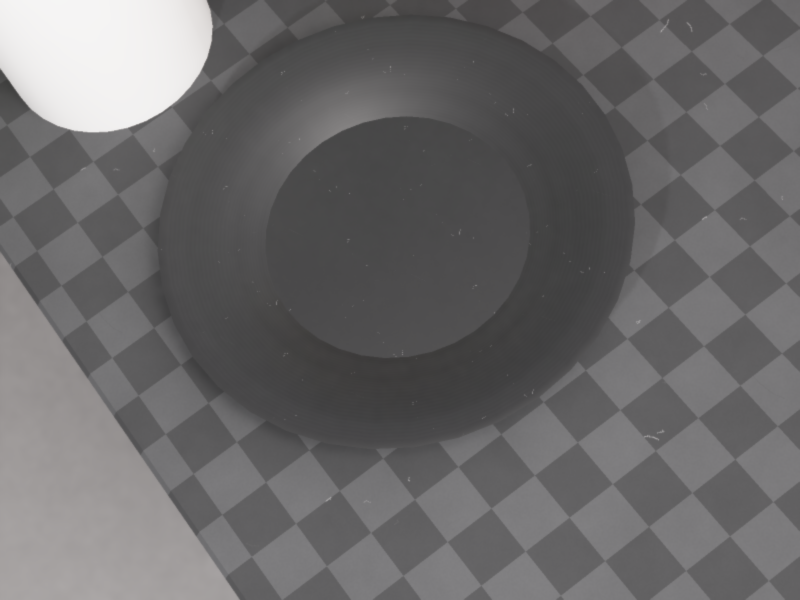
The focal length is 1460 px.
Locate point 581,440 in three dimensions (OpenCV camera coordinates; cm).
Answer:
(6.6, 5.1, 53.2)

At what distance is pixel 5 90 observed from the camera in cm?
62.5

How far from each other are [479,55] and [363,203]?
76mm

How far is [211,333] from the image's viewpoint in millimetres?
551

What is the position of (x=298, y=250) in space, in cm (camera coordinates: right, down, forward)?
(-4.0, -1.9, 57.2)

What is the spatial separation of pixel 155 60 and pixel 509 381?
0.193 m

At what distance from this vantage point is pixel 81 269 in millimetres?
586

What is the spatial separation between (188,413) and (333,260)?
8.1 centimetres

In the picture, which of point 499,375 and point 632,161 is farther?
point 632,161

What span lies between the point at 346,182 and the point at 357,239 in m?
0.026

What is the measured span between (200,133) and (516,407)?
17.2cm

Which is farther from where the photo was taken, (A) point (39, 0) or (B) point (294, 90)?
(B) point (294, 90)

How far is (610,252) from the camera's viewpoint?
0.542 meters

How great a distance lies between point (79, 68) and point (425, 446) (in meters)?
0.198

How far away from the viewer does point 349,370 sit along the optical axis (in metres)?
0.546

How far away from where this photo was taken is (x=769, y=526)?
511 millimetres

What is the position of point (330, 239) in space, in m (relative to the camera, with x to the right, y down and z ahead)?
(-0.027, -0.024, 0.572)

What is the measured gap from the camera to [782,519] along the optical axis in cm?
51.1

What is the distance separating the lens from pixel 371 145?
0.586 meters

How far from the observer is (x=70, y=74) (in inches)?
22.40

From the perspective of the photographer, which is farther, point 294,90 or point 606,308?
point 294,90
